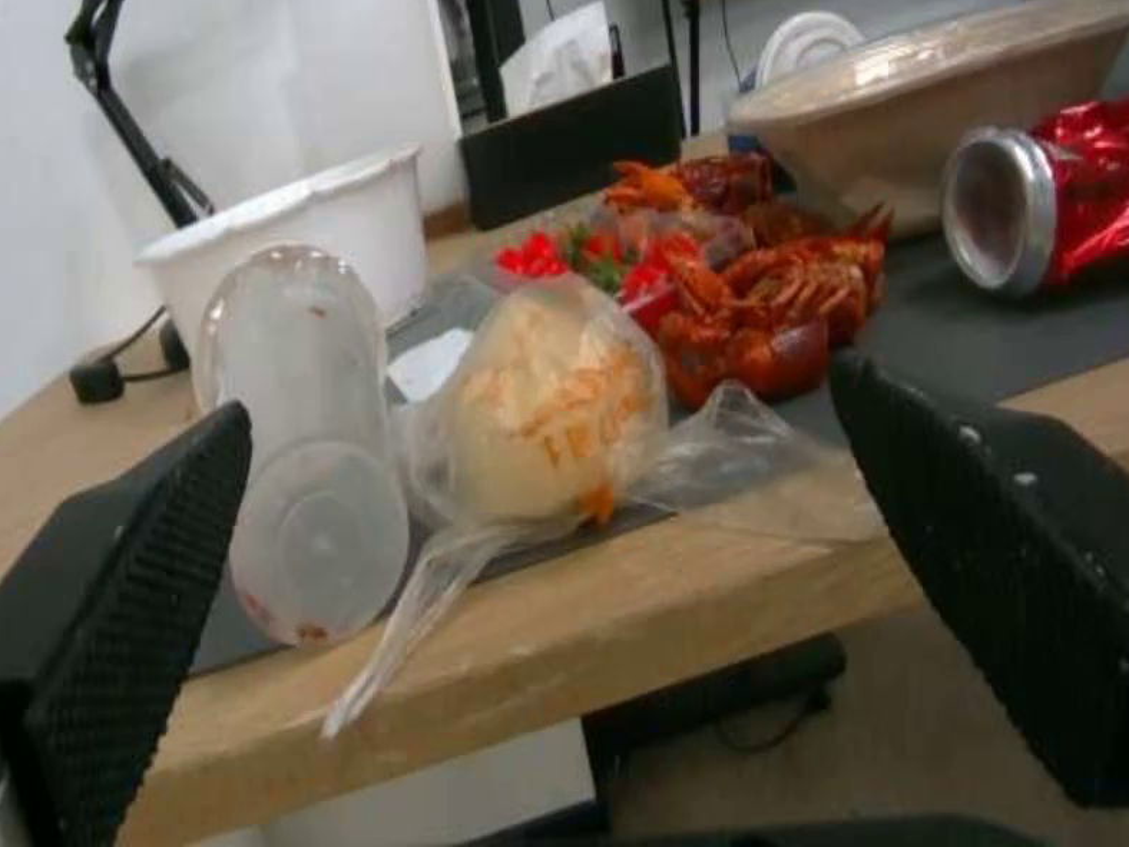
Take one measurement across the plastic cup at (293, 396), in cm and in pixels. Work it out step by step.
Real span ≈ 14.4 cm
Opposite edges: (274, 246), (326, 640)
Span in pixels = √((326 - 274)² + (640 - 246)²) = 397 px
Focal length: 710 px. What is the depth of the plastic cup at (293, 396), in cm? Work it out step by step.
Distance from the camera = focal length × real span / span in pixels = 710 × 14.4 / 397 = 25.8 cm
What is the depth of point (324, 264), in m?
0.313
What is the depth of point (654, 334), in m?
0.319
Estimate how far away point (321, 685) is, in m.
0.215
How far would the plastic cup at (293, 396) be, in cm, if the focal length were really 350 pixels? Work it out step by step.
Distance from the camera = focal length × real span / span in pixels = 350 × 14.4 / 397 = 12.7 cm
